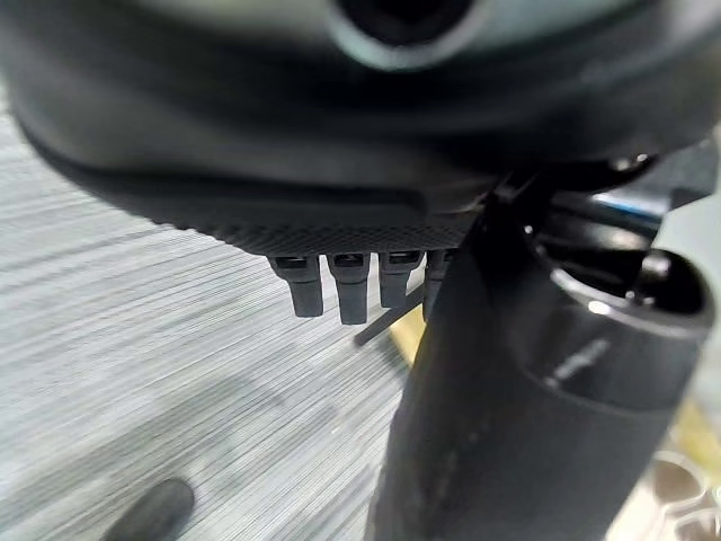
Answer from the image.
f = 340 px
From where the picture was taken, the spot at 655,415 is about 2.0 inches away.
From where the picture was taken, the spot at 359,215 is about 2.7 inches away.
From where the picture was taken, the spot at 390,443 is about 3.4 inches away.
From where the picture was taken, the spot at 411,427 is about 3.0 inches away.
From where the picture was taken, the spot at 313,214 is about 2.7 inches away.
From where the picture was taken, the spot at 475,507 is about 2.5 inches away.
